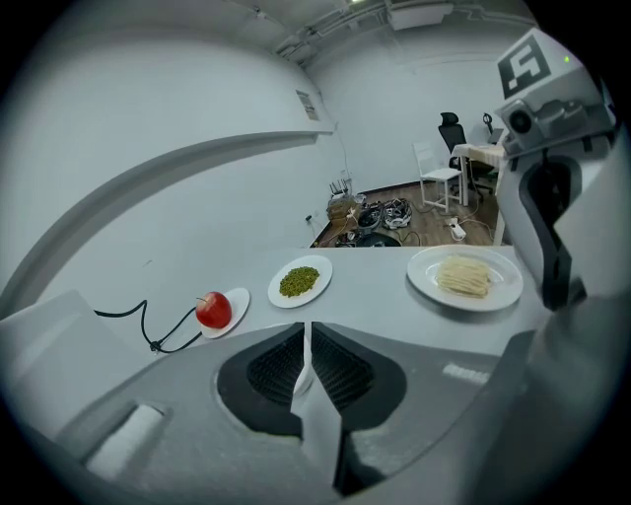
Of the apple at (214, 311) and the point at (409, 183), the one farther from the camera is the point at (409, 183).
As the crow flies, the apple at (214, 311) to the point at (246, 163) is 4.6 feet.
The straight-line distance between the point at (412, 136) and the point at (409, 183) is 2.9 feet.
